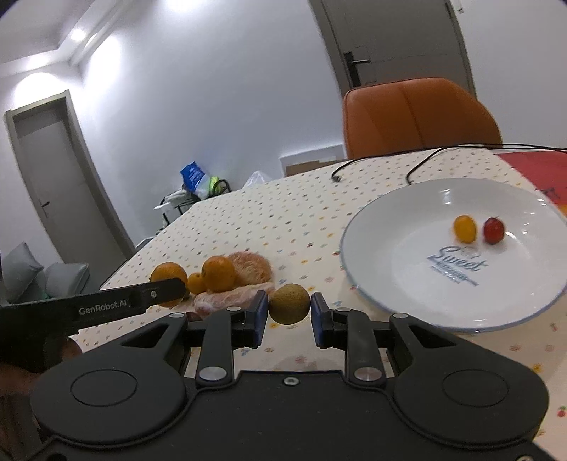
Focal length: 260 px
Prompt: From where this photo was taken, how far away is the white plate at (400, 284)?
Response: 0.202 metres

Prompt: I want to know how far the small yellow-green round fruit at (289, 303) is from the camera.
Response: 0.128 metres

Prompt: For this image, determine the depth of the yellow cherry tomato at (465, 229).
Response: 0.207 metres

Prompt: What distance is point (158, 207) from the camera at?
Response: 2.017 metres

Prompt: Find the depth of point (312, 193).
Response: 0.453 metres

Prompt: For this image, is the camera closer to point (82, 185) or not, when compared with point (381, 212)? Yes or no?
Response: No

